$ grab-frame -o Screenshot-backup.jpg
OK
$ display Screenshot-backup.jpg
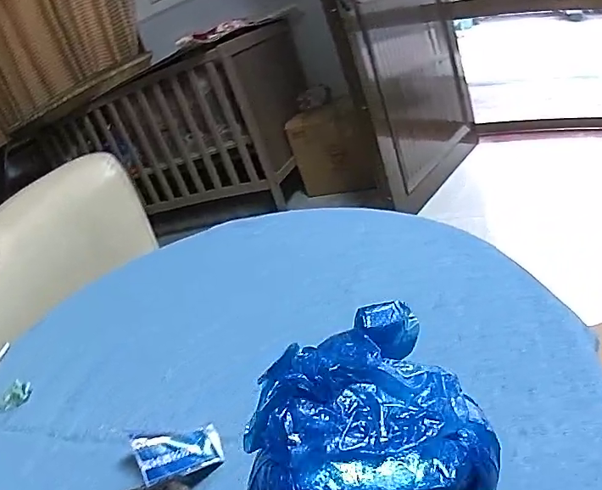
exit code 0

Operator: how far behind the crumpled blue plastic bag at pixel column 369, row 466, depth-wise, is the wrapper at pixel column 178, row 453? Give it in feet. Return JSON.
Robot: {"value_ft": 0.9}
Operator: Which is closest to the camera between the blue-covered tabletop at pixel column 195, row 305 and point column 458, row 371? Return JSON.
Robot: {"value": "point column 458, row 371"}
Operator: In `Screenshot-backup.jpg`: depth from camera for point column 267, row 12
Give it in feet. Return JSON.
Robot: {"value_ft": 8.2}
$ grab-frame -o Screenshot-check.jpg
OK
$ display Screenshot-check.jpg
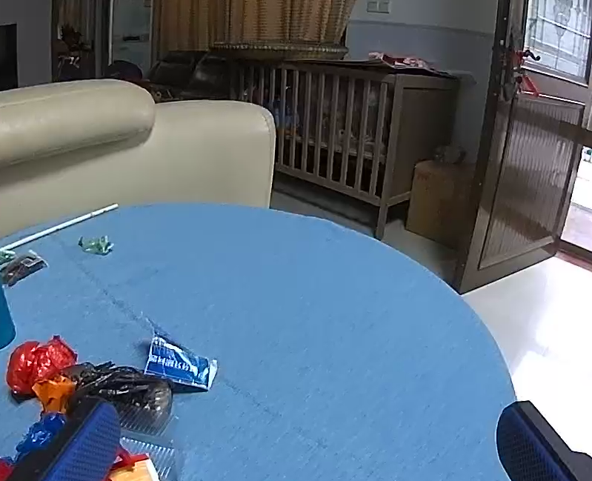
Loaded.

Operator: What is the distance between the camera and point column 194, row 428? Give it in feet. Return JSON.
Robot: {"value_ft": 1.3}
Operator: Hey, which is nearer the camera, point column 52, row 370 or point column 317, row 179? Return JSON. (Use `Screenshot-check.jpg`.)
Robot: {"value": "point column 52, row 370"}
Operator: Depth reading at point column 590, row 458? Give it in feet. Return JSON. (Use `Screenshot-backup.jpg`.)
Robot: {"value_ft": 0.9}
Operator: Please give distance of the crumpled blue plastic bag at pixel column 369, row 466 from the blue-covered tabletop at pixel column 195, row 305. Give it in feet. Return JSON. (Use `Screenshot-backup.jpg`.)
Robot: {"value_ft": 1.8}
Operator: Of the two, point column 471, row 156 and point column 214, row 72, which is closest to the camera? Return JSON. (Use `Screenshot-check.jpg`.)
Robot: {"value": "point column 471, row 156"}
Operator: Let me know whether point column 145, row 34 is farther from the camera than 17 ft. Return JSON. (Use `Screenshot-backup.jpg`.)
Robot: {"value": false}
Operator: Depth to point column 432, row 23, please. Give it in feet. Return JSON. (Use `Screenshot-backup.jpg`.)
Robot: {"value_ft": 6.9}
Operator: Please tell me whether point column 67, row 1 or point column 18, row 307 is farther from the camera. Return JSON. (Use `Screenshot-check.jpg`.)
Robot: {"value": "point column 67, row 1"}
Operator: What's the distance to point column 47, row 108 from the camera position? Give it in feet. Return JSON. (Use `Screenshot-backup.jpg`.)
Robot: {"value_ft": 7.8}
